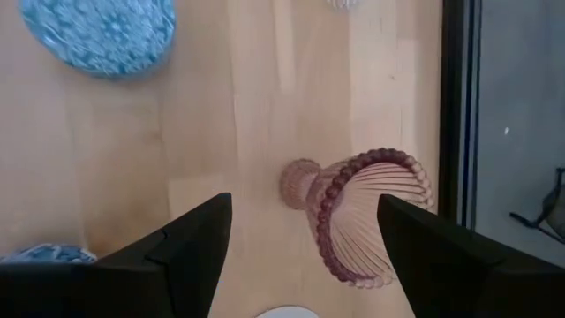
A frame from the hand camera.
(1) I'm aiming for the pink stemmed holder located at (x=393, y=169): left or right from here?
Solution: Right
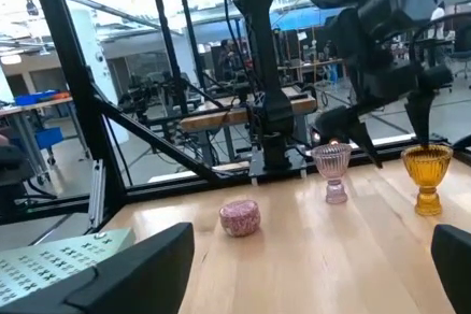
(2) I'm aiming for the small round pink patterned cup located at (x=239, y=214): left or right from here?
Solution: Left
